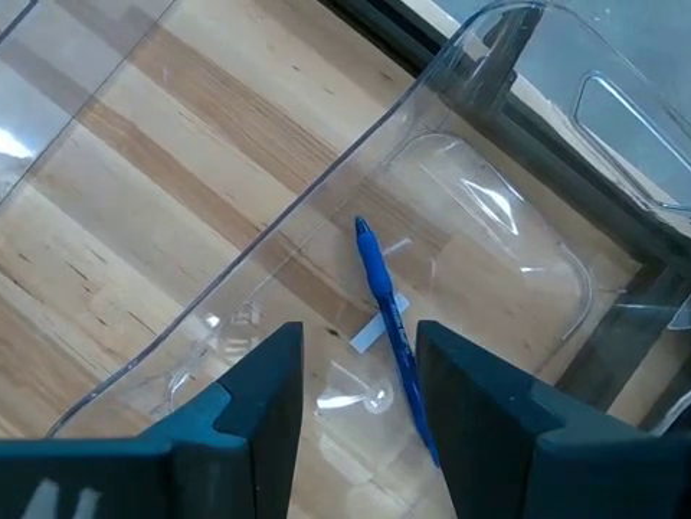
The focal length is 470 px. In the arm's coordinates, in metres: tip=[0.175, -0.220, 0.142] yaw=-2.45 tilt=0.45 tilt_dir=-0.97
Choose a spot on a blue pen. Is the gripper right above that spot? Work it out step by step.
Blue pen: pixel (387, 320)
Where the gripper would land: (329, 317)
Offset right in the image ≈ 0.031 m
Offset up in the image ≈ -0.001 m
Image right, in the arm's axes = (cos(yaw), sin(yaw)) = (cos(-2.45), sin(-2.45)) = (-0.770, -0.638)
Image up, in the arm's axes = (-sin(yaw), cos(yaw)) = (0.638, -0.770)
Move = offset right × image right + offset up × image up = 0.031 × (-0.770, -0.638) + (-0.001) × (0.638, -0.770) = (-0.025, -0.019) m
New position = tip + move = (0.175, -0.220) + (-0.025, -0.019) = (0.150, -0.239) m
Length of the move = √((-0.025)² + (-0.019)²) = 0.031 m
Lined up (within 0.02 m)? 0.031 ≥ 0.02, so no
